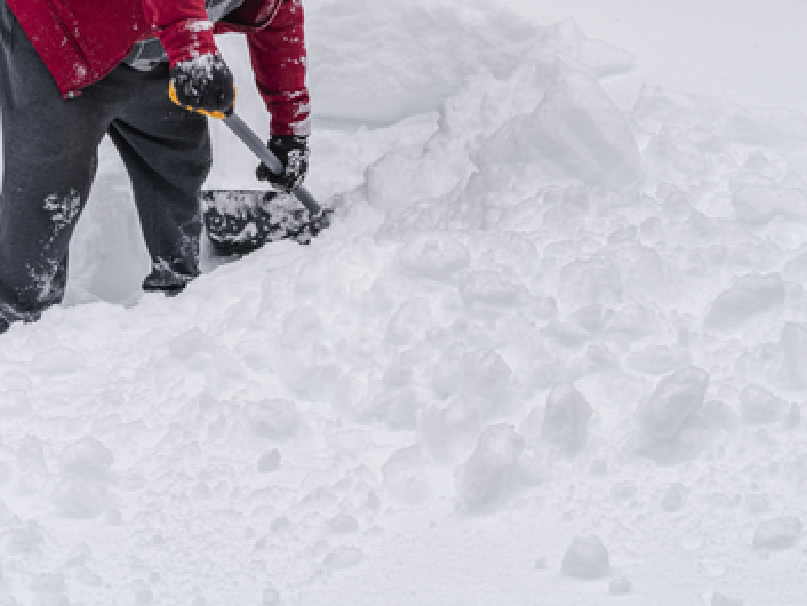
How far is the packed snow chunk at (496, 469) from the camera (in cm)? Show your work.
Endpoints: (514, 428), (465, 513)
True span ≈ 15.5 cm
Span in pixels = sqrt((514 - 465)^2 + (513 - 428)^2) = 98 px
Focal length ≈ 1270 px
Depth = focal length * true span / span in pixels = 1270 * 15.5 / 98 = 200.9 cm
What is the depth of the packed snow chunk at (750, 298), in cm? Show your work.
Endpoints: (704, 322), (784, 281)
True span ≈ 16.8 cm
Span in pixels = sqrt((784 - 704)^2 + (322 - 281)^2) = 90 px
Depth = focal length * true span / span in pixels = 1270 * 16.8 / 90 = 237.1 cm
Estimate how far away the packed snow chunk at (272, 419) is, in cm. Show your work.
Endpoints: (249, 419), (301, 419)
True span ≈ 8.9 cm
Span in pixels = 301 - 249 = 52 px
Depth = focal length * true span / span in pixels = 1270 * 8.9 / 52 = 217.4 cm
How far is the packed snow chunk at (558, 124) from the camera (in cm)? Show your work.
Endpoints: (478, 147), (641, 173)
True span ≈ 39.2 cm
Span in pixels = sqrt((641 - 478)^2 + (173 - 147)^2) = 165 px
Depth = focal length * true span / span in pixels = 1270 * 39.2 / 165 = 301.7 cm
